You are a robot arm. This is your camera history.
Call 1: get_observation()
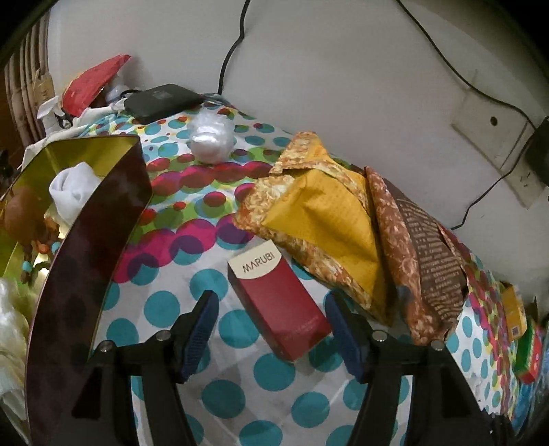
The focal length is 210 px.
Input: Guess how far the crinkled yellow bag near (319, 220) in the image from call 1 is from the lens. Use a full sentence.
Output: The depth of the crinkled yellow bag near (319, 220) in the image from call 1 is 0.124 m.
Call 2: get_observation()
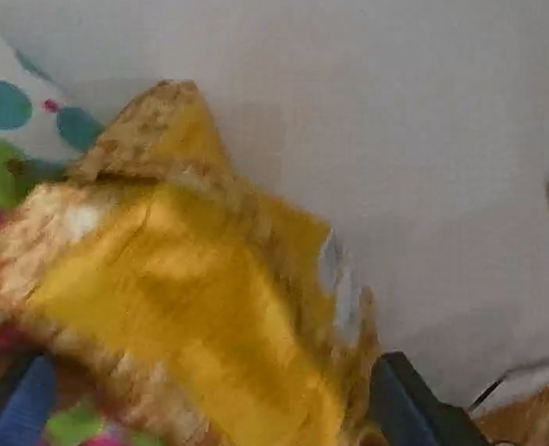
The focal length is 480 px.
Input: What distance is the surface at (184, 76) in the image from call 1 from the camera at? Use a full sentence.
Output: Measured from the camera, the surface at (184, 76) in the image from call 1 is 0.273 m away.
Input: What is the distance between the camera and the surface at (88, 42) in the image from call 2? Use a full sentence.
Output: The surface at (88, 42) in the image from call 2 is at a depth of 0.186 m.
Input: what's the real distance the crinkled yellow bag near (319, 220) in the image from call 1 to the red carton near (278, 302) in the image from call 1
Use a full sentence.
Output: The distance separating the crinkled yellow bag near (319, 220) in the image from call 1 and the red carton near (278, 302) in the image from call 1 is roughly 0.054 m.
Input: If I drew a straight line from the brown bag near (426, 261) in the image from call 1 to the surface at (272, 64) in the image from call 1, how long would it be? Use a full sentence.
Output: The distance from the brown bag near (426, 261) in the image from call 1 to the surface at (272, 64) in the image from call 1 is 0.275 m.
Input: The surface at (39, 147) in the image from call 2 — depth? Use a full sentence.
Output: By my estimate, the surface at (39, 147) in the image from call 2 is 0.137 m from the camera.
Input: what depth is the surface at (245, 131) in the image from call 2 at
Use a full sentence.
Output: Along the camera's viewing axis, the surface at (245, 131) in the image from call 2 is 0.197 m out.
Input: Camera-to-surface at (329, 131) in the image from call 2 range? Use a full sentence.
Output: Along the camera's viewing axis, the surface at (329, 131) in the image from call 2 is 0.191 m out.
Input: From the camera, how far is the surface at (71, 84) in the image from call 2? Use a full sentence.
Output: The camera is separated from the surface at (71, 84) in the image from call 2 by 0.164 m.
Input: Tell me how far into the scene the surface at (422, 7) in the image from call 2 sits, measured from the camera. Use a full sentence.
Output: The camera sees the surface at (422, 7) in the image from call 2 at a depth of 0.158 m.
